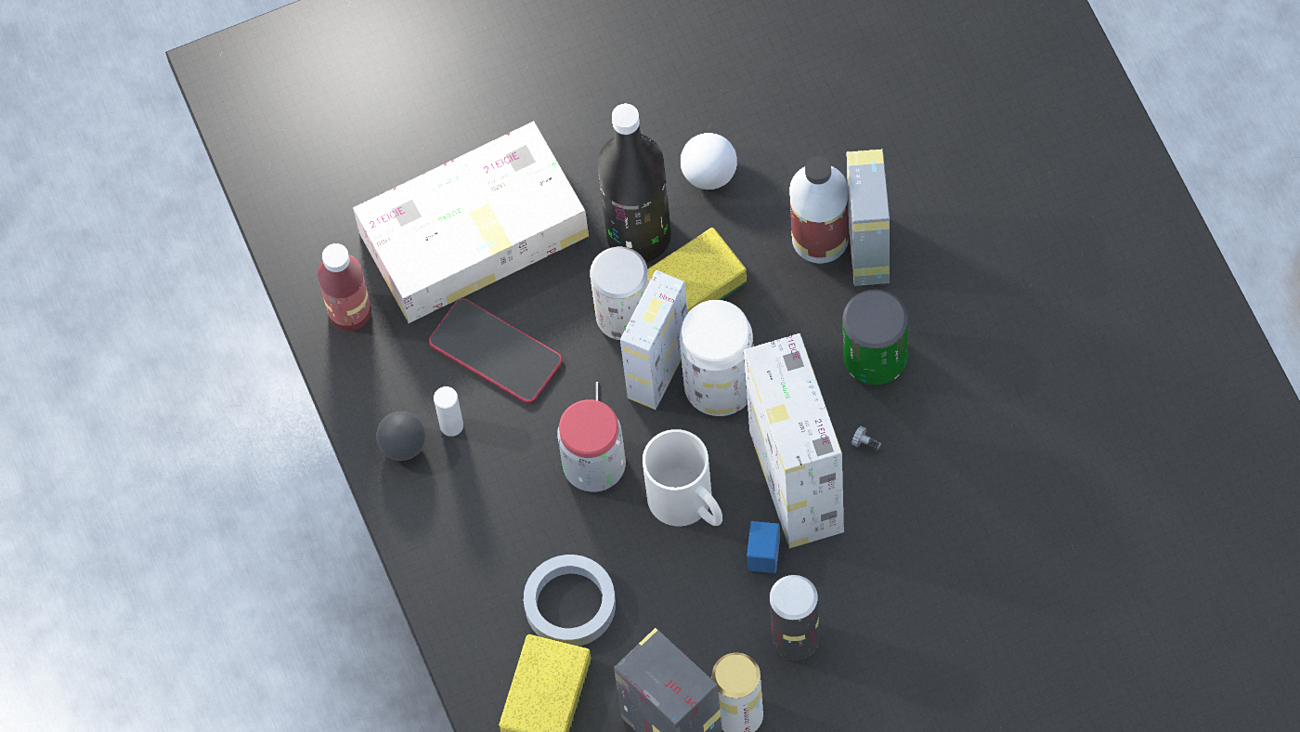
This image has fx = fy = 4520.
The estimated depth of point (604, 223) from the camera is 5.3 meters.
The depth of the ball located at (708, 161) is 5.3 meters.
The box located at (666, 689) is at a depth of 4.9 meters.
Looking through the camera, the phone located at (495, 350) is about 5.3 meters away.
